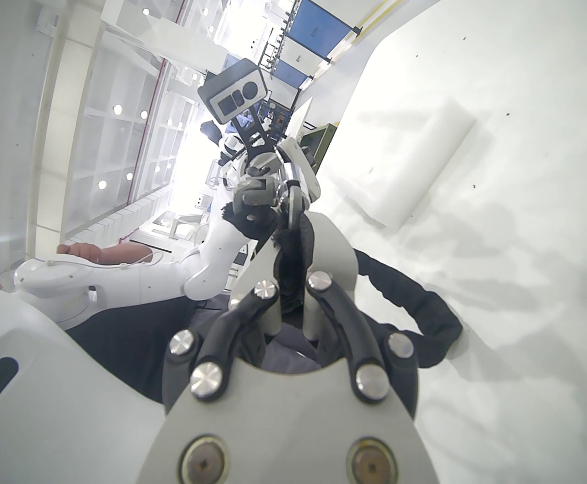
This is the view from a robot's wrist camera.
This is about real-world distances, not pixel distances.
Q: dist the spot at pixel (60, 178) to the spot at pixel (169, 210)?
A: 2.43 m
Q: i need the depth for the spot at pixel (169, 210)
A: 5.59 m
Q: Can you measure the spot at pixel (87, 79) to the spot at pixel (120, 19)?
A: 0.98 m
